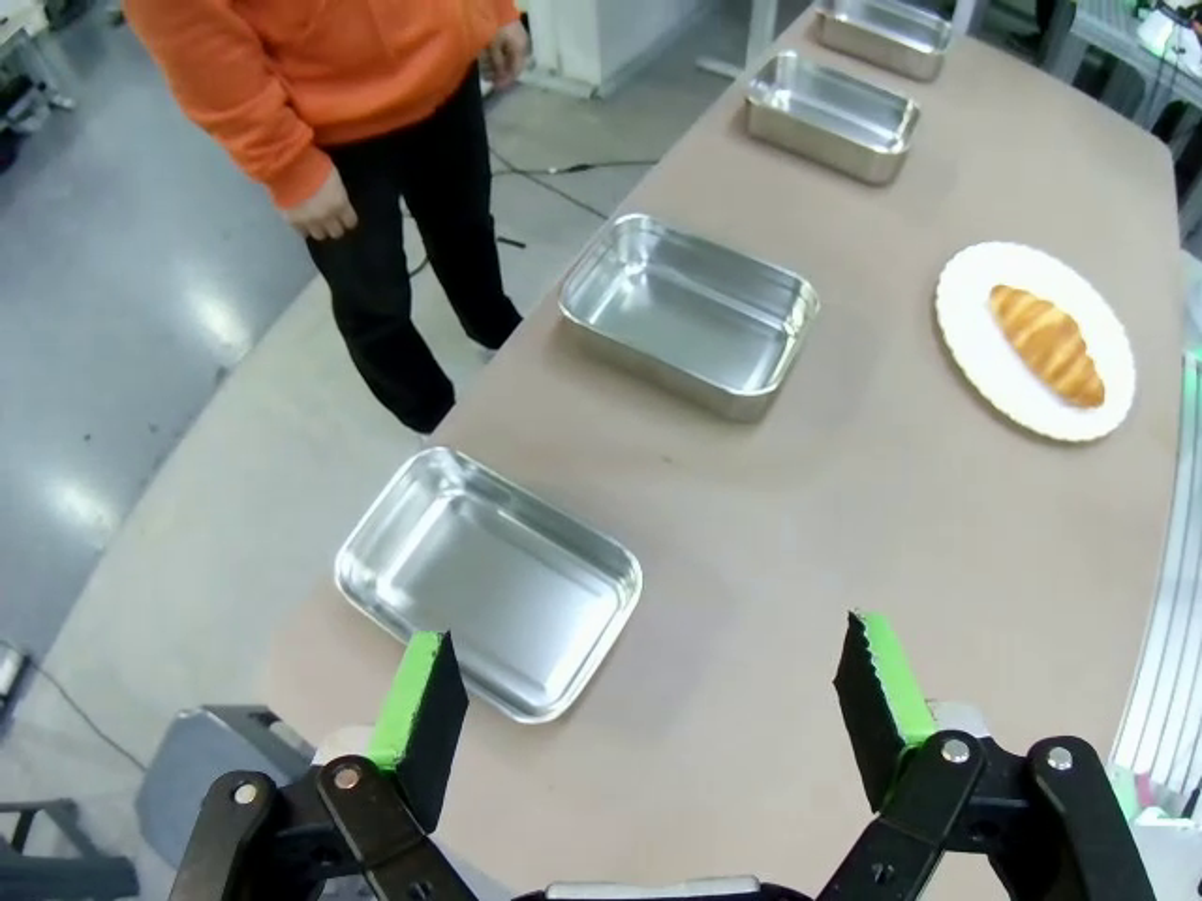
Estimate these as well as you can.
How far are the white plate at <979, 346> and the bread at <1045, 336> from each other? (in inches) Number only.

2.6

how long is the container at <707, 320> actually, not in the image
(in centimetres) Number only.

18.8

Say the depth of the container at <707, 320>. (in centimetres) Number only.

55.8

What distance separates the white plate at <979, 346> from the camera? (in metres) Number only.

0.531

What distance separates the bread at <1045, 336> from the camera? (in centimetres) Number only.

50.8

